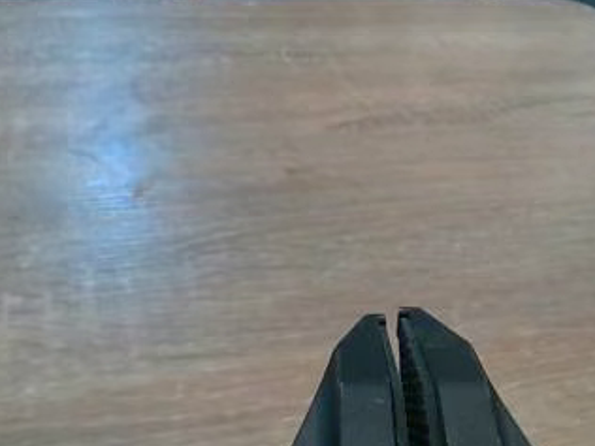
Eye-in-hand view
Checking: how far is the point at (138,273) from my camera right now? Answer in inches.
11.0 inches
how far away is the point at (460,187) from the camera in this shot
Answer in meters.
0.361 meters
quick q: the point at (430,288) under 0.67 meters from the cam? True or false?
true
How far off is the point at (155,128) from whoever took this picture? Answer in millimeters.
385 millimeters
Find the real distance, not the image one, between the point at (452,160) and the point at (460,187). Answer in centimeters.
2.7 centimeters
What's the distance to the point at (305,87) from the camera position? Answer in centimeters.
45.0 centimeters
